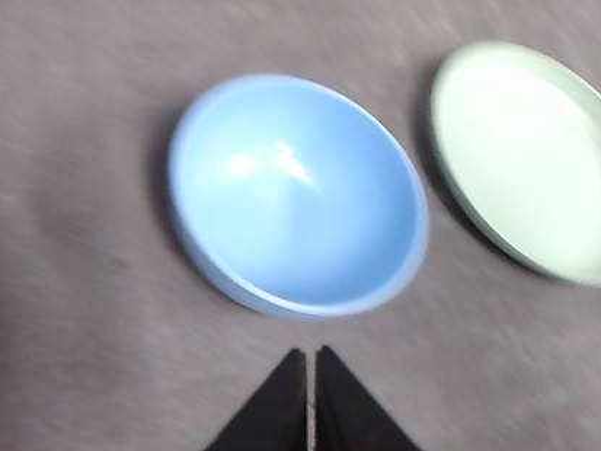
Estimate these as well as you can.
one word, left or right: which side of the blue bowl seen at (299,204) is the green plate seen at (549,170) on in the picture? right
Would going 180mm forward take the gripper's fingertips beyond the blue bowl seen at (299,204)? no
